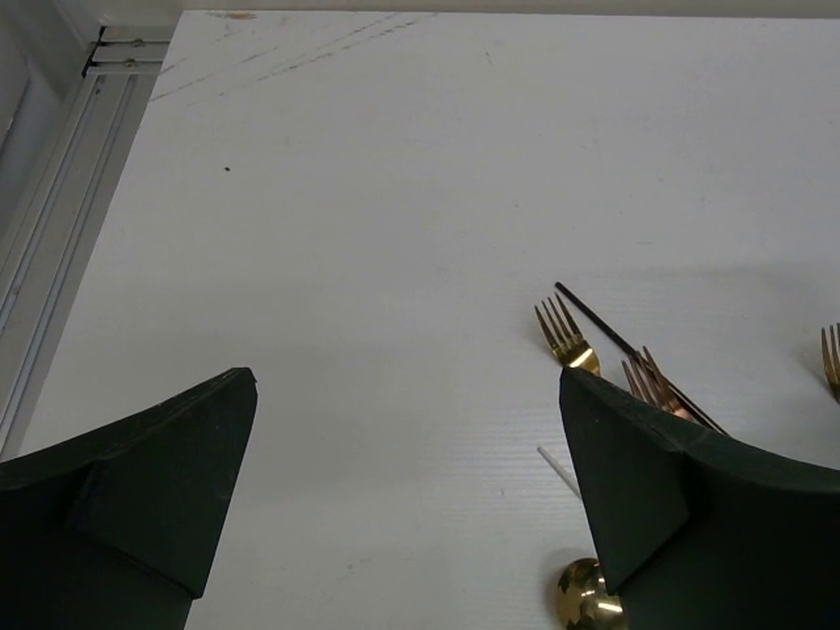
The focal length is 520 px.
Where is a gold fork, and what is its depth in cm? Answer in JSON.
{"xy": [572, 351], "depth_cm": 32.5}
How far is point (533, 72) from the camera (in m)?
0.456
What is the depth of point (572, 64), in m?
0.461
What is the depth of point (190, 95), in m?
0.438
